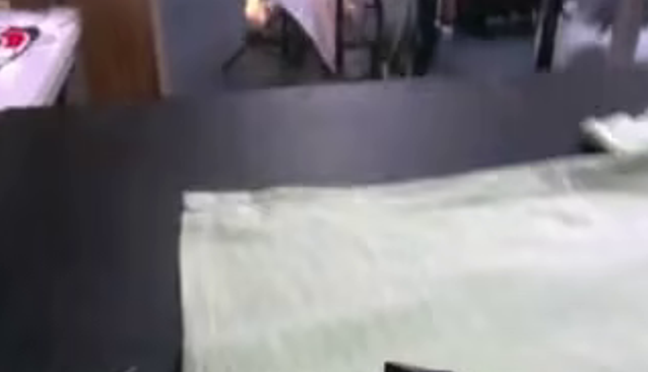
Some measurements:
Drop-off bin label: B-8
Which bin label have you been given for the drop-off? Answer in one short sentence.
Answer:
The drop-off bin label is B-8.
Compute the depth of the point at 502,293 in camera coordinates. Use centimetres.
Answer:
It's roughly 39 centimetres from the lens.
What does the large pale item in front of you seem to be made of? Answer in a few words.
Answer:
Woven fabric
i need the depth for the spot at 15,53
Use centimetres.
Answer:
Around 83 centimetres.
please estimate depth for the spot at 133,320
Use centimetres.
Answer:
The camera is 36 centimetres from the spot at 133,320.
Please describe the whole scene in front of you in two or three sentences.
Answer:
A pale, slightly greenish piece of fabric lies spread across a dark tabletop. Behind the table is a cluttered, blurry background with dark upright shapes, and a white surface with a red mark is at the upper left. The whole picture is a bit blurred.
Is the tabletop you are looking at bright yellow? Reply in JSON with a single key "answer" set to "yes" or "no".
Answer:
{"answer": "no"}
